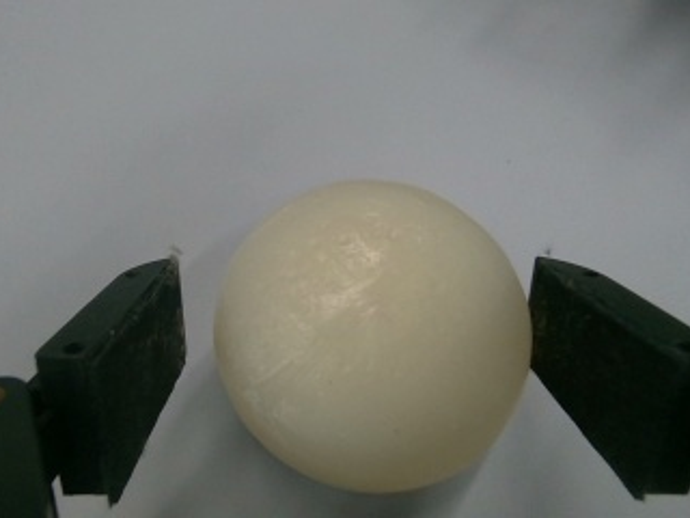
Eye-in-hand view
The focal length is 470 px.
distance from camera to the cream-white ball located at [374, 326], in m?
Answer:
Approximately 0.090 meters
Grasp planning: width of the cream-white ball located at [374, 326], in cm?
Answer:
Approximately 6.5 centimeters
